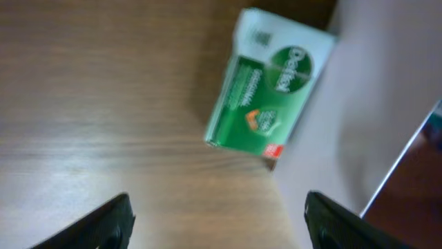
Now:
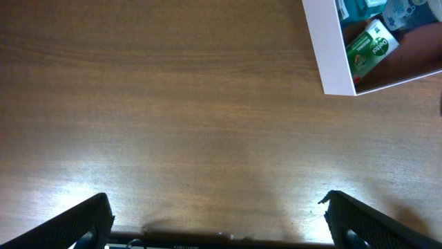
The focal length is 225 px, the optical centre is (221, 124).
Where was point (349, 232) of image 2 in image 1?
on the gripper
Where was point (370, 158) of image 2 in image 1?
out of view
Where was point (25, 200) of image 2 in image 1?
out of view
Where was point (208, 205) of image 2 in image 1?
out of view
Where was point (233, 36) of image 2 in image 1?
[191, 103]
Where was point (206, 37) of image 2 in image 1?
[129, 107]
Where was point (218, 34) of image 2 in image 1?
[156, 99]
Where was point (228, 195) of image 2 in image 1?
out of view
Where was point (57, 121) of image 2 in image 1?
out of view
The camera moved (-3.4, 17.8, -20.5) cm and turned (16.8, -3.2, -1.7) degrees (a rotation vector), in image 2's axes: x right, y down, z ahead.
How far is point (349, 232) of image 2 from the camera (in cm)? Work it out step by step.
In image 1: it moves with the camera, so can't triangulate
Depth by eye ≈ 8.1 cm
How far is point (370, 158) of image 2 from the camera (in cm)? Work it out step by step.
In image 1: out of view, so can't triangulate
Depth by eye ≈ 39.5 cm
